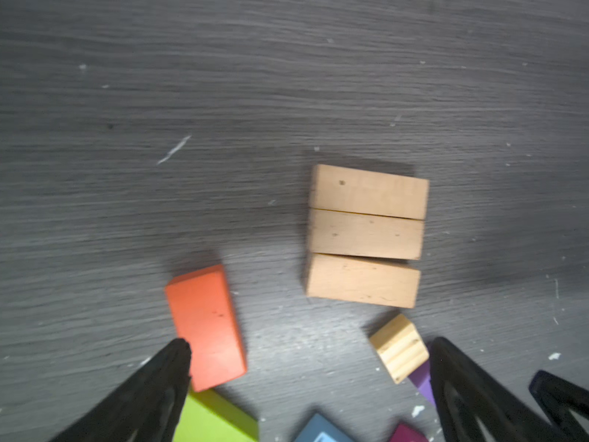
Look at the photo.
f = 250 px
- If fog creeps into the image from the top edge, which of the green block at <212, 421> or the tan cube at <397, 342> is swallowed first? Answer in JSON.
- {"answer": "the tan cube"}
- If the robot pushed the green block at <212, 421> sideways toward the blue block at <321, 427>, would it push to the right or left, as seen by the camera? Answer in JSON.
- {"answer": "right"}
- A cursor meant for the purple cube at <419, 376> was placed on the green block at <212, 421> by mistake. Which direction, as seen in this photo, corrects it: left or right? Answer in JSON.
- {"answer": "right"}
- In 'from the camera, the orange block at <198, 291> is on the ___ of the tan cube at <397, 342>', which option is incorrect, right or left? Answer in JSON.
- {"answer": "right"}
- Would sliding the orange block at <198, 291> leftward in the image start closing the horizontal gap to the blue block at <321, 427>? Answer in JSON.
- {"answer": "no"}
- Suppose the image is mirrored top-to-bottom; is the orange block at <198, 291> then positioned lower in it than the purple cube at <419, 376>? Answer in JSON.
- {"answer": "yes"}
